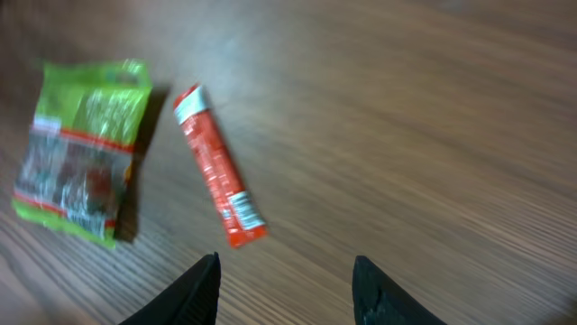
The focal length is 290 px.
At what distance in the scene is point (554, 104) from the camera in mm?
215

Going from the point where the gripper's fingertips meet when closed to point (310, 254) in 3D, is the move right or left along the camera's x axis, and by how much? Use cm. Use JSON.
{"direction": "right", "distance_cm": 2.1}

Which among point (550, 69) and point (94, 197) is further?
point (94, 197)

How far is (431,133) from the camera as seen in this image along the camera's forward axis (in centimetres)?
23.3

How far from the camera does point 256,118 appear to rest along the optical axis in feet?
0.88

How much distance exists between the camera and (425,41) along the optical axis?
24.0cm

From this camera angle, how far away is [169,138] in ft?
0.94

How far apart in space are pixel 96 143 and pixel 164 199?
81 millimetres

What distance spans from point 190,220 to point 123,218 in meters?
0.07

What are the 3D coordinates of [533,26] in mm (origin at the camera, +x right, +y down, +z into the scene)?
(191, -104, 223)

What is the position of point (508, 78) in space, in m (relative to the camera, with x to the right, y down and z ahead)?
(0.172, -0.065, 0.224)

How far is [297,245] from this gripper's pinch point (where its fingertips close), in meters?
0.16

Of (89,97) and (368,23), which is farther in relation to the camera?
(89,97)

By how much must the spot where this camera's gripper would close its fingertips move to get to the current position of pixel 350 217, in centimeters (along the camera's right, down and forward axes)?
(5.3, 1.1, 14.6)

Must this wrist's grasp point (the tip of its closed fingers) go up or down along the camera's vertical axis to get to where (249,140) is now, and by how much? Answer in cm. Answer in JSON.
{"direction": "up", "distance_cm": 5.4}

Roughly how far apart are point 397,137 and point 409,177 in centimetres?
3.4

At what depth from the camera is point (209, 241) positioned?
267 millimetres

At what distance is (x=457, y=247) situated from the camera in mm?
221

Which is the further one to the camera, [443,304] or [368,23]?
[368,23]

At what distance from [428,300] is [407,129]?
0.13m

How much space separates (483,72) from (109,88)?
1.087 ft

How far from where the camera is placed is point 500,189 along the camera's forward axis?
0.715 ft

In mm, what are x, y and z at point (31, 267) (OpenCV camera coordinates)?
(-275, 114, 313)

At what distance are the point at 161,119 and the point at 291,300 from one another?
0.686 ft

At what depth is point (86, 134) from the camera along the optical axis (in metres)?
0.28
